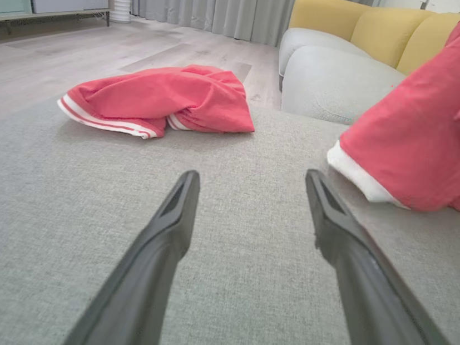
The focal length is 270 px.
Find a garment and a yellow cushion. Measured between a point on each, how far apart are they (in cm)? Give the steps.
Garment: pixel (190, 96), depth ≈ 29.4 cm
Yellow cushion: pixel (432, 32), depth ≈ 129.3 cm
Gap across the image ≈ 109.1 cm
Depth gap = 129.3 - 29.4 = 99.9 cm
Total distance = sqrt(gap across the image^2 + depth gap^2) = sqrt(109.1^2 + 99.9^2) = 147.9 cm
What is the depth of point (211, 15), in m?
3.47
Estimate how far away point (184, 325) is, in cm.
15.2
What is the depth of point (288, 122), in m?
0.41
